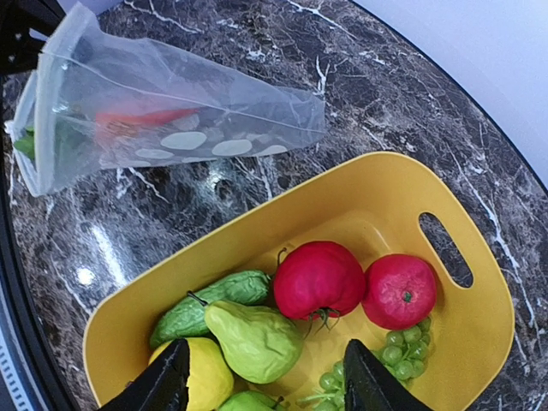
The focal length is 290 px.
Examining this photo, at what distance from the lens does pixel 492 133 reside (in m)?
0.349

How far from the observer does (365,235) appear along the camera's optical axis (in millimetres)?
305

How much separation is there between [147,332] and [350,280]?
0.628 ft

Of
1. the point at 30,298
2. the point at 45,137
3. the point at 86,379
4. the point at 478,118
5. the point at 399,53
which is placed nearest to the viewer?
the point at 45,137

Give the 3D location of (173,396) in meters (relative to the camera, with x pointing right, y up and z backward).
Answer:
(-0.029, -0.060, -0.077)

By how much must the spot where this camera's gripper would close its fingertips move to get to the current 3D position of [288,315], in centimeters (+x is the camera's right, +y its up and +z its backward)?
(1.9, -3.9, -13.9)

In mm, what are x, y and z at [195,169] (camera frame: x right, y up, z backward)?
(-85, 44, -346)

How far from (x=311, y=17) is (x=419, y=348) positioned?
20.28 inches

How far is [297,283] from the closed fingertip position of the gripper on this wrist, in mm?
136

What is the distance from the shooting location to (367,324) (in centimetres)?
27.4

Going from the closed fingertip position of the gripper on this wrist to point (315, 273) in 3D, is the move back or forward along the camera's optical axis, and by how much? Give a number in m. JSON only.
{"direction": "forward", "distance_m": 0.131}

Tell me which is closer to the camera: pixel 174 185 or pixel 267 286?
pixel 267 286

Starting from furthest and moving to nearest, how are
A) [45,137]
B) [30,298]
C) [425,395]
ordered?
[30,298] > [425,395] > [45,137]

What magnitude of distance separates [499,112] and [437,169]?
185 mm

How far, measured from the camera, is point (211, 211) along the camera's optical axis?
32.8cm

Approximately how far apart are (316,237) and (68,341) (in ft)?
1.064

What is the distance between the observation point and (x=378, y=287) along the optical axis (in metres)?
0.232

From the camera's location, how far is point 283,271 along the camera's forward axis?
0.795ft

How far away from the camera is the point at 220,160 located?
0.349 meters

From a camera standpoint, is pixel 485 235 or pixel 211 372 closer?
pixel 211 372

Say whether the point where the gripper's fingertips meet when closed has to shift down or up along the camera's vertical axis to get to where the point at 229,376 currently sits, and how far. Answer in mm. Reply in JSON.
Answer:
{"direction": "down", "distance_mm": 94}

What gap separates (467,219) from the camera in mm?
190

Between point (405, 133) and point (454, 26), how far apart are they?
0.218 m

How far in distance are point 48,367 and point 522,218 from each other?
670 mm

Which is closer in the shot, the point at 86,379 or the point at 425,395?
the point at 425,395

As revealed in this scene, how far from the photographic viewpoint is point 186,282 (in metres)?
0.235

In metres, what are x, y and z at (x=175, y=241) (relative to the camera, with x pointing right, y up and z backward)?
(-0.102, -0.039, -0.318)
